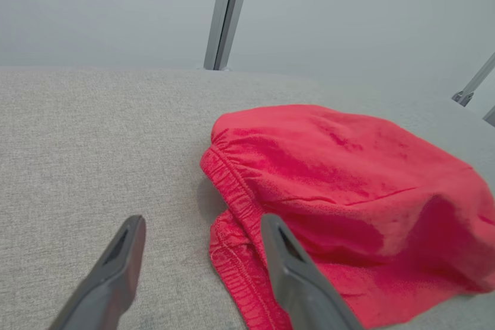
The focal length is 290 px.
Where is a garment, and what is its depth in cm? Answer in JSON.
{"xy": [353, 178], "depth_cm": 17.6}
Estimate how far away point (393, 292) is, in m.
0.195
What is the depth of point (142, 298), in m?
0.172
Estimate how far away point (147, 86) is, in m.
0.342
